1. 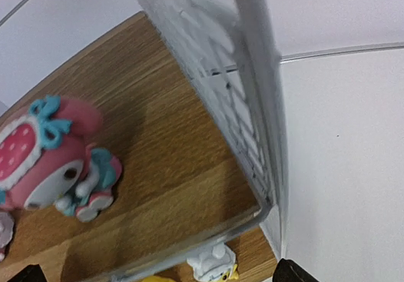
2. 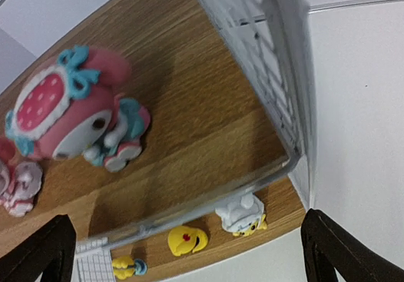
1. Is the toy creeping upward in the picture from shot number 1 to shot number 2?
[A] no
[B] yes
[B]
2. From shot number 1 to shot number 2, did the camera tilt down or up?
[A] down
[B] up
[A]
